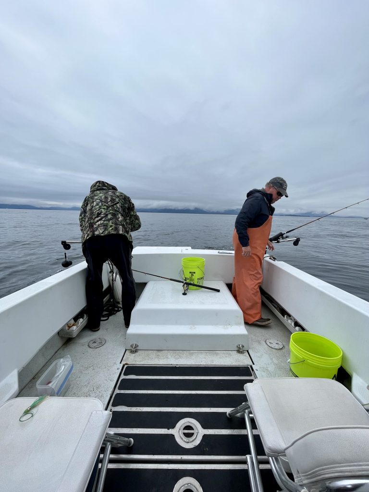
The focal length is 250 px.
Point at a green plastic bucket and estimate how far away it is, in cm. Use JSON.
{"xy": [313, 356], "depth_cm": 124.1}
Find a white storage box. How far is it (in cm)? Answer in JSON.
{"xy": [56, 378], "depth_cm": 133.8}
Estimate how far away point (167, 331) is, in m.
1.691
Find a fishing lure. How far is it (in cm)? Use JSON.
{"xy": [31, 408], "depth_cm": 91.2}
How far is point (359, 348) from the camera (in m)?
1.217
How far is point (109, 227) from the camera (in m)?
1.709
